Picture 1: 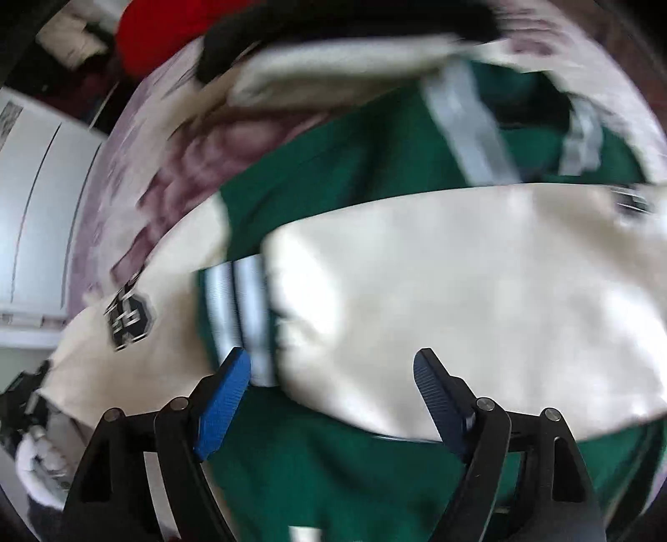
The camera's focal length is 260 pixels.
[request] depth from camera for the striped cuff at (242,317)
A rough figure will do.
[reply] ~169 millimetres
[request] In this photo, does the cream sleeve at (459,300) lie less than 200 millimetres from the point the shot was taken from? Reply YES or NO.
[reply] YES
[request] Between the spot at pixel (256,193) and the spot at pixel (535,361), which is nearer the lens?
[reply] the spot at pixel (535,361)
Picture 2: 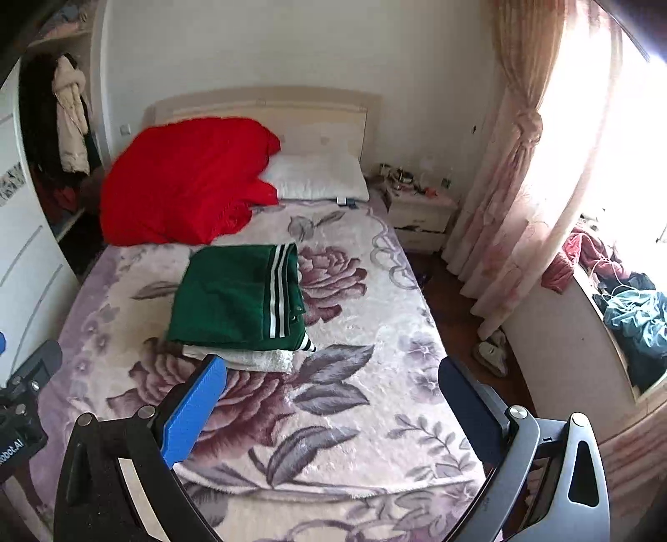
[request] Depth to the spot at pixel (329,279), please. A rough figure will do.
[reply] ~908 millimetres
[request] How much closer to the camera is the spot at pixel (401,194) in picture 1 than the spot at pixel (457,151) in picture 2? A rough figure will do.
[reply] 1392 millimetres
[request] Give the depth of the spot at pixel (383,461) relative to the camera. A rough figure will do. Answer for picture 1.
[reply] ~141 millimetres
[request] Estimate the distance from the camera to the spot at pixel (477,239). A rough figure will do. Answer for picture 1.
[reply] ~148 millimetres
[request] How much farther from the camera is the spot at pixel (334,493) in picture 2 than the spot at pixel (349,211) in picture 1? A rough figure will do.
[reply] 277 millimetres
